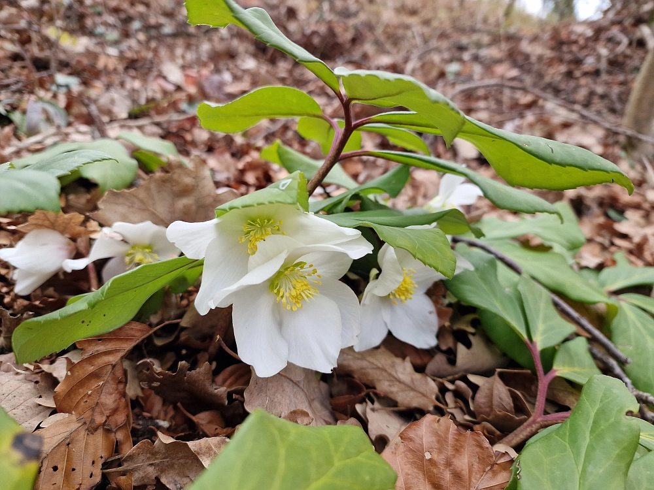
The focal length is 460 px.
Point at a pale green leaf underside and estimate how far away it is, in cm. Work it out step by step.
Position in the image: (94, 310)
Edge pixels: (14, 352), (197, 261)
Size in the image = √((197 - 14)² + (352 - 261)²) = 204 px
Actual size ≈ 8.1 cm
Depth = focal length · actual size / size in the image = 460 · 8.1 / 204 = 18.3 cm
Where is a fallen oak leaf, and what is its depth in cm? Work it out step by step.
Position in the image: (390, 377)
Edge pixels: (340, 353), (439, 404)
Size in the image = √((439 - 340)² + (404 - 353)²) = 111 px
Actual size ≈ 5.5 cm
Depth = focal length · actual size / size in the image = 460 · 5.5 / 111 = 22.8 cm
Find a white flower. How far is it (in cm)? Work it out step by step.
Position in the image: (249, 237)
Edge pixels: (184, 253), (359, 231)
Size in the image = √((359 - 184)² + (253 - 231)²) = 176 px
Actual size ≈ 6.8 cm
Depth = focal length · actual size / size in the image = 460 · 6.8 / 176 = 17.8 cm
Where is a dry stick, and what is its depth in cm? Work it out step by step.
Position in the image: (557, 303)
Edge pixels: (455, 236), (630, 360)
Size in the image = √((630 - 455)² + (360 - 236)²) = 214 px
Actual size ≈ 12.4 cm
Depth = focal length · actual size / size in the image = 460 · 12.4 / 214 = 26.7 cm
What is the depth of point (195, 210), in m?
0.26
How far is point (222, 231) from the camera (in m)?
0.18
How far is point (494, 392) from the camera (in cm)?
22.6
